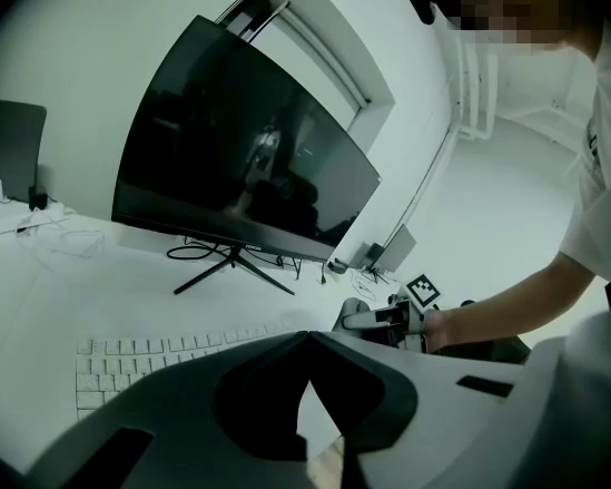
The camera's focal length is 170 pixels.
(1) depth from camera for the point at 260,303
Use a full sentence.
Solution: In camera coordinates, the point at 260,303 has a depth of 394 mm.
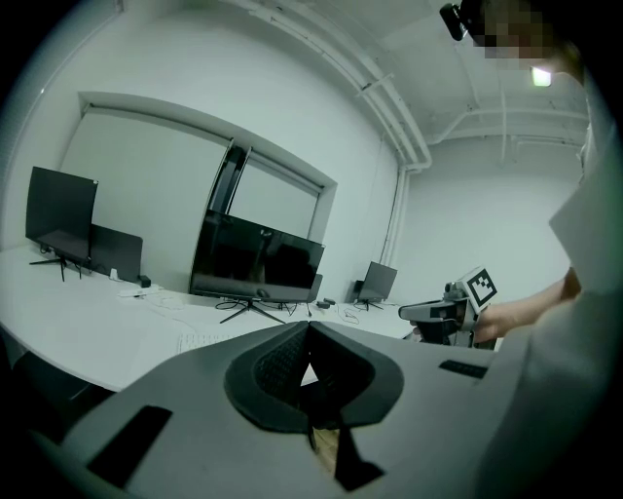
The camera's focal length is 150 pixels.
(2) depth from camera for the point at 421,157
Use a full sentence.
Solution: In camera coordinates, the point at 421,157 has a depth of 1557 mm.
